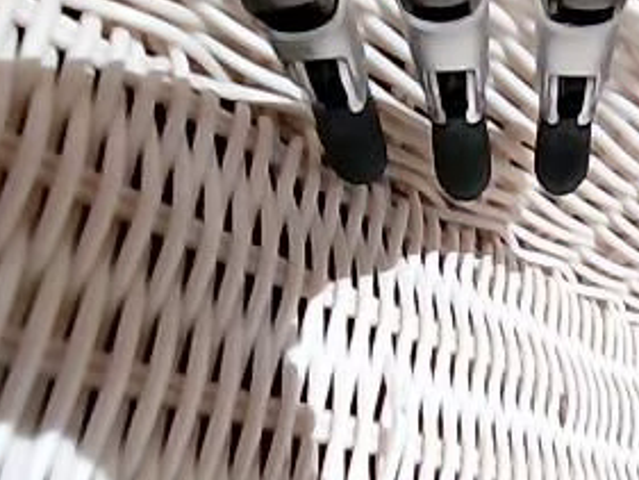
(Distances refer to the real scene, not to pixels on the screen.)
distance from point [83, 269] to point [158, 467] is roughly 3.6 cm
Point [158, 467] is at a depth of 12.5 cm.
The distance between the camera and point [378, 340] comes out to 16.1 cm.
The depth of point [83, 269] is 13.3 cm.
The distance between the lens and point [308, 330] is 15.2 cm.
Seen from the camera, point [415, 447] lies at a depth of 15.6 cm.
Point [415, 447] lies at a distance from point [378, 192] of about 6.2 cm.
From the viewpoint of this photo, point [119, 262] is 13.7 cm away.
